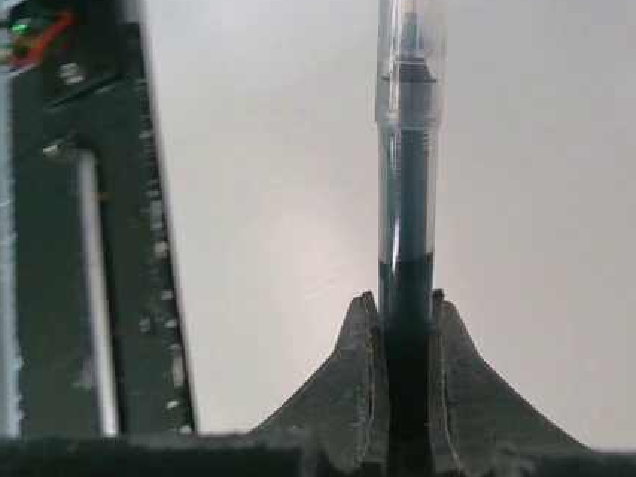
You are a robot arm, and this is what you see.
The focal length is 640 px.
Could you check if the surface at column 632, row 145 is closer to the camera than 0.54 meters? Yes.
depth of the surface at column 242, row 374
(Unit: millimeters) About 362 millimeters.
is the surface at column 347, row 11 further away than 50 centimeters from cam No.
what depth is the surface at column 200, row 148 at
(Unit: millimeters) About 420 millimeters.
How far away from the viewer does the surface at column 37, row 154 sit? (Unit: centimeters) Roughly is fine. About 48 centimeters.
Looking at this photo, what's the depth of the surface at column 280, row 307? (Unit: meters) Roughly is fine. About 0.36 meters.
